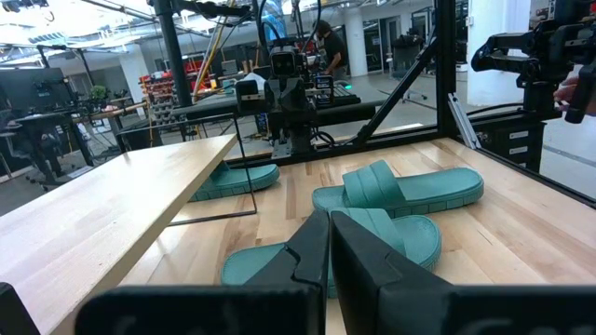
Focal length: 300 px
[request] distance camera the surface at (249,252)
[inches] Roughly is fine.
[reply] Its depth is about 16in.
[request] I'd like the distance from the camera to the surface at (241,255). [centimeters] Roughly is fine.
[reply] The surface at (241,255) sits about 40cm away.
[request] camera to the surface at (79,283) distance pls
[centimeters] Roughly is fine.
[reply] Estimated at 19cm.
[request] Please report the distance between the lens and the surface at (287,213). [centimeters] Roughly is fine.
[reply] 61cm from the camera.
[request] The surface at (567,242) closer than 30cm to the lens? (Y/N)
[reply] N
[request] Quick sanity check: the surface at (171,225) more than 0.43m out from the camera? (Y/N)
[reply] Y
